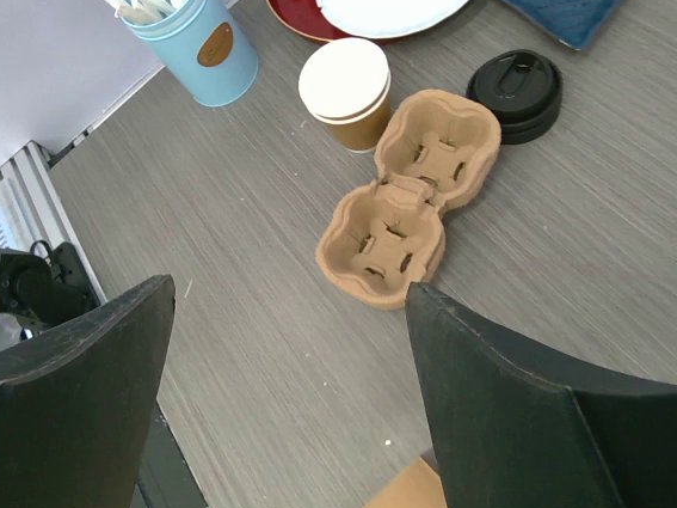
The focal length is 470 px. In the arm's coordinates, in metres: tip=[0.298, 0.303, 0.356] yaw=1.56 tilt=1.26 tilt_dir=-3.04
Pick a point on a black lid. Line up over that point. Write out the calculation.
Black lid: pixel (518, 84)
Going straight down, the gripper lands at: (405, 377)
Offset right in the image ≈ 0.135 m
Offset up in the image ≈ 0.266 m
Image right, in the arm's axes = (cos(yaw), sin(yaw)) = (cos(1.56), sin(1.56)) = (0.011, 1.000)
Image up, in the arm's axes = (-sin(yaw), cos(yaw)) = (-1.000, 0.011)
Move = offset right × image right + offset up × image up = 0.135 × (0.011, 1.000) + 0.266 × (-1.000, 0.011) = (-0.265, 0.138) m
New position = tip + move = (0.298, 0.303) + (-0.265, 0.138) = (0.033, 0.441) m
Length of the move = √((-0.265)² + 0.138²) = 0.299 m
Lined up to begin with (within 0.02 m)? 0.299 ≥ 0.02, so no
